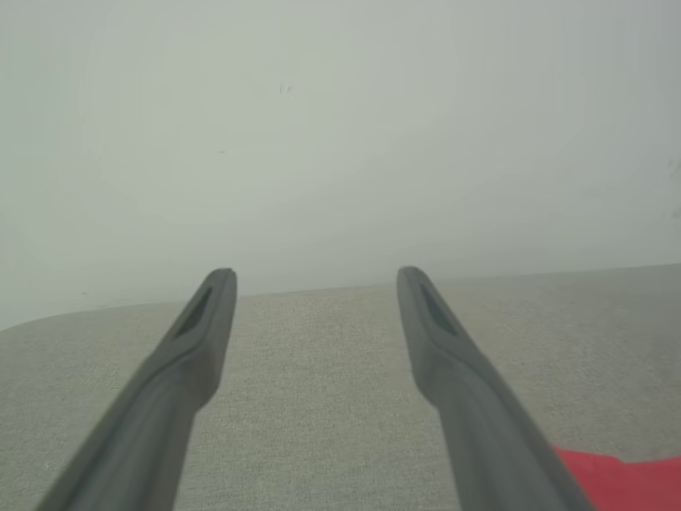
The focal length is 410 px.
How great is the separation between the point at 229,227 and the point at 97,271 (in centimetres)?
24.8

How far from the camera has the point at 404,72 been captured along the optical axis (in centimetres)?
63.0

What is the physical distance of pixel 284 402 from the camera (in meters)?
0.332

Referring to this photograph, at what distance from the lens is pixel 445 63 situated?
631mm

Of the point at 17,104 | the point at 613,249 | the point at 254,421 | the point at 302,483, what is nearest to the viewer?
the point at 302,483

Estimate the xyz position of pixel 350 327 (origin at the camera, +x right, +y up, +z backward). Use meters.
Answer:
(0.011, -0.076, -0.437)

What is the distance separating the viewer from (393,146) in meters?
0.669

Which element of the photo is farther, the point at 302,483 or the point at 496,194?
the point at 496,194

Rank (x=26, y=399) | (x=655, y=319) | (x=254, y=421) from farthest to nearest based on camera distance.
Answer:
(x=655, y=319) → (x=26, y=399) → (x=254, y=421)

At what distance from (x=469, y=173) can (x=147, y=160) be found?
531 millimetres

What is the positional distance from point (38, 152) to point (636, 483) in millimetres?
809

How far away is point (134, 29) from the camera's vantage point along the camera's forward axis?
0.568 metres

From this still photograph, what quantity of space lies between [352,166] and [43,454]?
1.772ft

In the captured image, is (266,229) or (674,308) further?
(266,229)

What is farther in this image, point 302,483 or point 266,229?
point 266,229

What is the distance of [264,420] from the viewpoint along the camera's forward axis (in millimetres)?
314

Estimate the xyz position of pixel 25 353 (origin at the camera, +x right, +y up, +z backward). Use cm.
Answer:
(-33.8, -10.6, -42.5)

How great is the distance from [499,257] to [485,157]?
0.630 feet

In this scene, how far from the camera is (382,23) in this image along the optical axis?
0.601 m

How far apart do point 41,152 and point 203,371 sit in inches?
28.18

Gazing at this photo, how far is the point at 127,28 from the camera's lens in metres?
0.566

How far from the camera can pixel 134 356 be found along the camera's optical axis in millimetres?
400

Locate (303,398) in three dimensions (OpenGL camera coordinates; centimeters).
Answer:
(-3.0, -11.7, -33.5)
